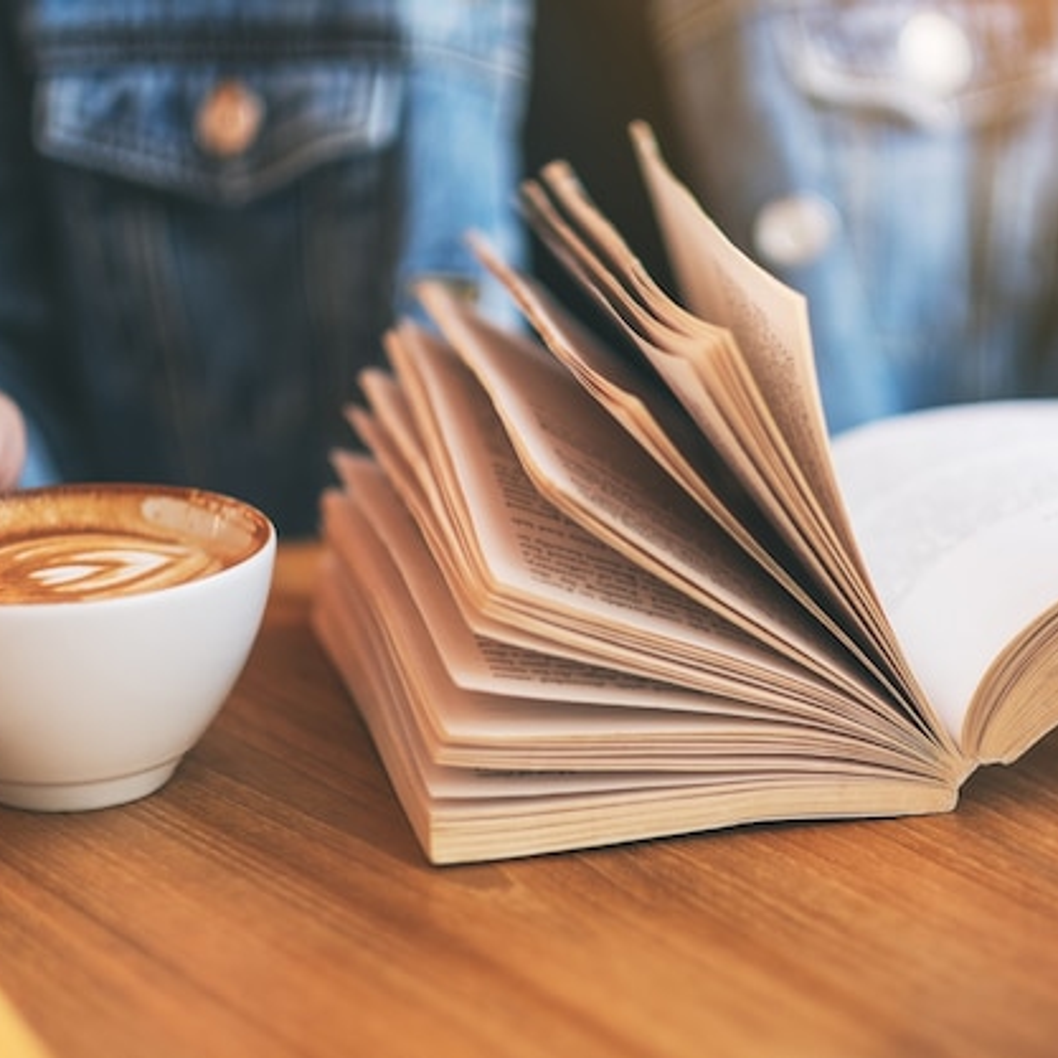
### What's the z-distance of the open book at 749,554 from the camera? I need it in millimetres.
Roughly 534 mm from the viewpoint.

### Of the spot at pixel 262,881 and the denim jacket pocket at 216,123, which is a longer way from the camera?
The denim jacket pocket at 216,123, I'd say.

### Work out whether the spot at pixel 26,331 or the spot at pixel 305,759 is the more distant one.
The spot at pixel 26,331 sits farther back.

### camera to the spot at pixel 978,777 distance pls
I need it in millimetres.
Around 544 mm.

